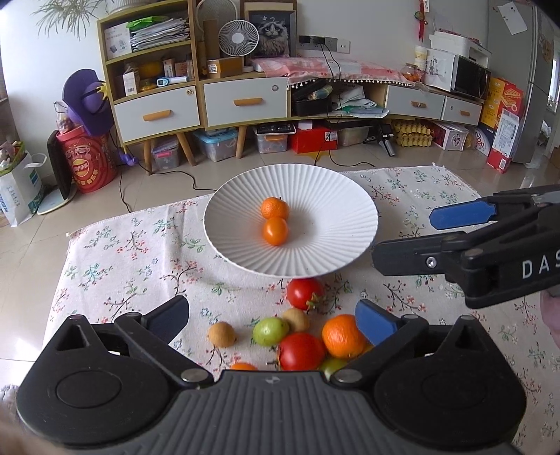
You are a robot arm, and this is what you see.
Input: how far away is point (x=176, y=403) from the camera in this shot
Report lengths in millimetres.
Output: 48 mm or so.
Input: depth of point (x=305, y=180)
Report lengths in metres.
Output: Looks like 0.372 m.
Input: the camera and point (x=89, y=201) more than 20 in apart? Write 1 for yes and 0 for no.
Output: 1
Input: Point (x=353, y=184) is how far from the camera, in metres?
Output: The camera is 0.341 m from point (x=353, y=184).
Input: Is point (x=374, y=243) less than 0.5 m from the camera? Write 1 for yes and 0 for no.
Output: 1
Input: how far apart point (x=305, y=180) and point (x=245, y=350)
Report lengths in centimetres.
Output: ~24.9 cm
